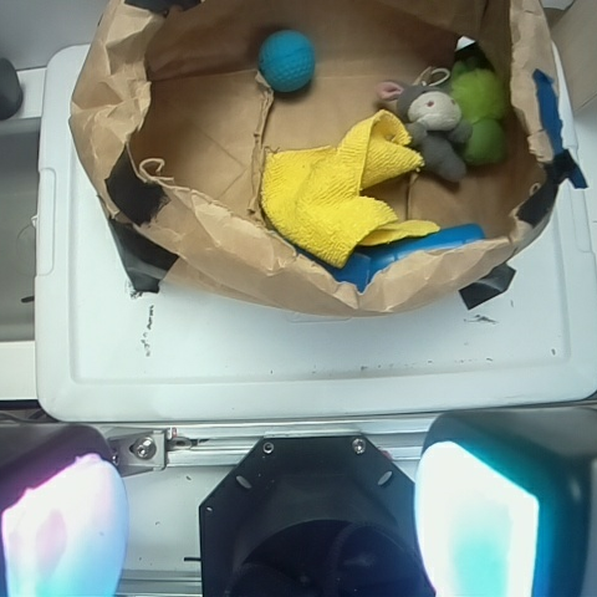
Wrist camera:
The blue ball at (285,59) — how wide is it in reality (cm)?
3.9 cm
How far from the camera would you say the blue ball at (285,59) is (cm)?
26.8 cm
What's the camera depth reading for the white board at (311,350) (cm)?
28.2 cm
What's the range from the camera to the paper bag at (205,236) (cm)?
17.2 cm
